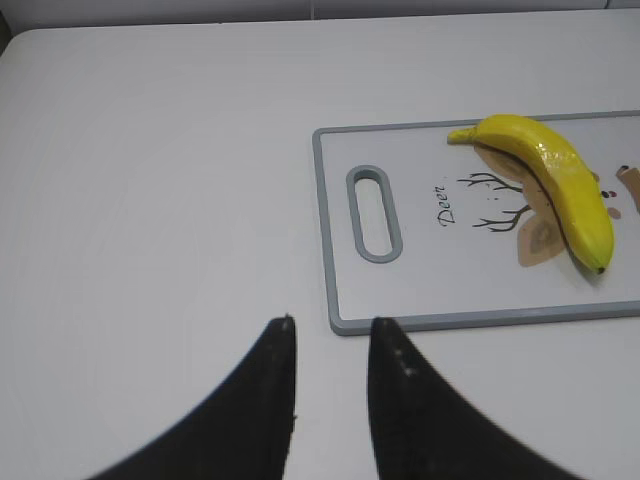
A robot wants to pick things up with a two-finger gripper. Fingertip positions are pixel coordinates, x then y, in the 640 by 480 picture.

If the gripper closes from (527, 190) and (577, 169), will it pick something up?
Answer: Yes

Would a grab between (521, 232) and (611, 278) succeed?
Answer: No

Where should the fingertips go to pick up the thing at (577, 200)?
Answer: [[533, 223], [604, 191]]

